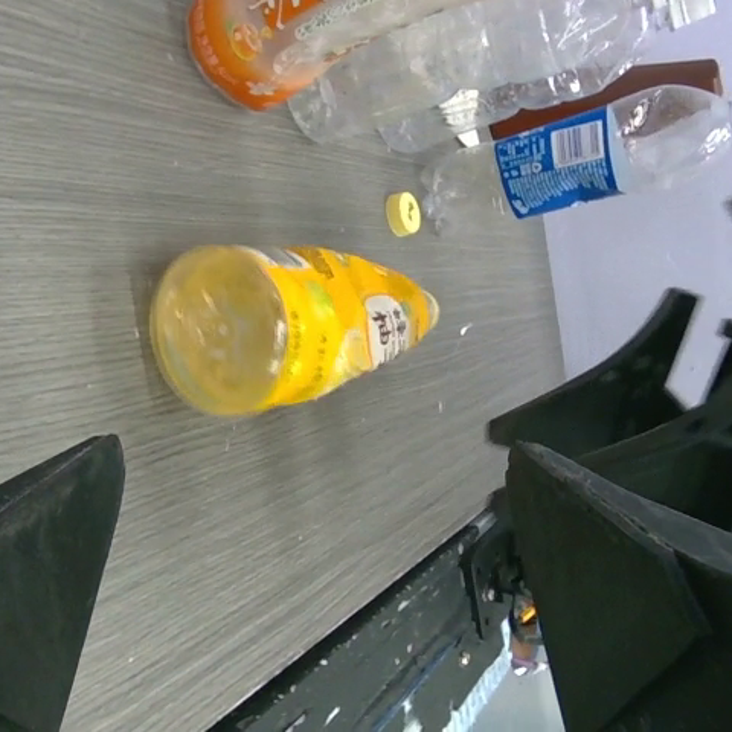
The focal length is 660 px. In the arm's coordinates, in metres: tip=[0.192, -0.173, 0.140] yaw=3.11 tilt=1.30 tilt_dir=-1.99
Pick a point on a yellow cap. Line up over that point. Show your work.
Yellow cap: at (404, 214)
Spot straight below the gripper: (4, 472)
Gap right in the picture ≈ 0.262 m
Gap up in the picture ≈ 0.193 m
Picture right, in the arm's axes = (cos(yaw), sin(yaw)) = (cos(3.11), sin(3.11)) = (-1.000, 0.032)
Picture up, in the arm's axes = (-sin(yaw), cos(yaw)) = (-0.032, -1.000)
Move = gap right × picture right + gap up × picture up = 0.262 × (-1.000, 0.032) + 0.193 × (-0.032, -1.000) = (-0.268, -0.185) m
Target = tip + move = (0.192, -0.173) + (-0.268, -0.185) = (-0.076, -0.358) m
Distance to move = √((-0.268)² + (-0.185)²) = 0.326 m
Already lined up (within 0.02 m)? 0.326 ≥ 0.02, so no
